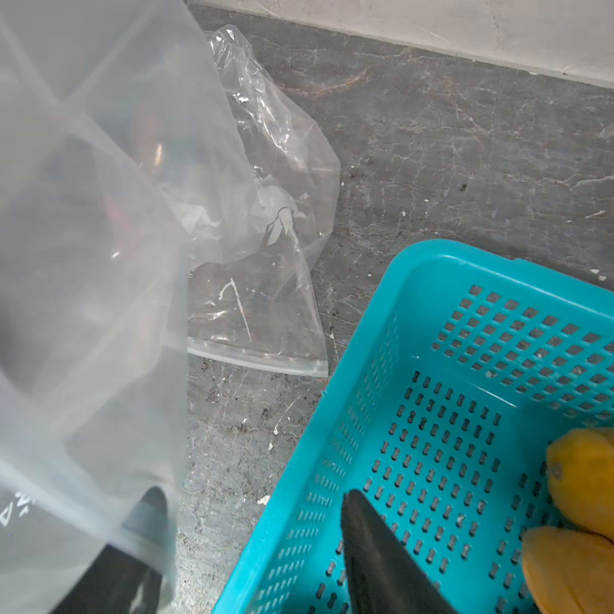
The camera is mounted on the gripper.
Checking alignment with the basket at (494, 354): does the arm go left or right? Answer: Easy: right.
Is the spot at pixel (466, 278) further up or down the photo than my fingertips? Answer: In the photo, the spot at pixel (466, 278) appears further up.
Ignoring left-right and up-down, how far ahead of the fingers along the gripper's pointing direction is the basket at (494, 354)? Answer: 14.5 centimetres from the fingertips.
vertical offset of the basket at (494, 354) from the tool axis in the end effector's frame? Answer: You'd move 5.0 centimetres down.
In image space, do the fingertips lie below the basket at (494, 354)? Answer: Yes.
